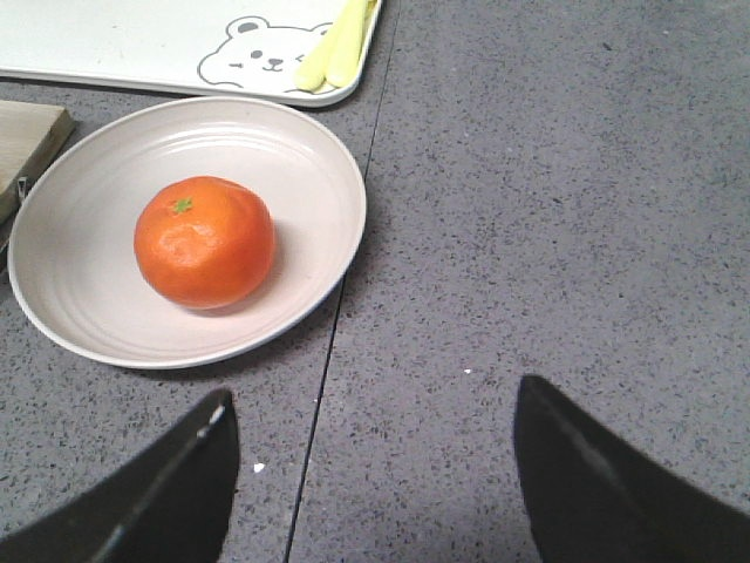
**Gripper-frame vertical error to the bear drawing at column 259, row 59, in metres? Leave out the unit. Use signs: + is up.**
0.064

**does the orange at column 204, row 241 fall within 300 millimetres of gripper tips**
yes

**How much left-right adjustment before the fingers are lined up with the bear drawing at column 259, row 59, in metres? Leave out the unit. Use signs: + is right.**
-0.093

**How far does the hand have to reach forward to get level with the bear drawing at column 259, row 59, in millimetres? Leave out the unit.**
384

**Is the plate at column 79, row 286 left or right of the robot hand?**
left

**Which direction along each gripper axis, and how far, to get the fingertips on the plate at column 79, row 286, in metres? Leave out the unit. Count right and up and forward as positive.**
(-0.171, -0.055, 0.207)

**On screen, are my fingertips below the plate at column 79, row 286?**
yes

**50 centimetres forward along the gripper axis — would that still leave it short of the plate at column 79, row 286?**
no

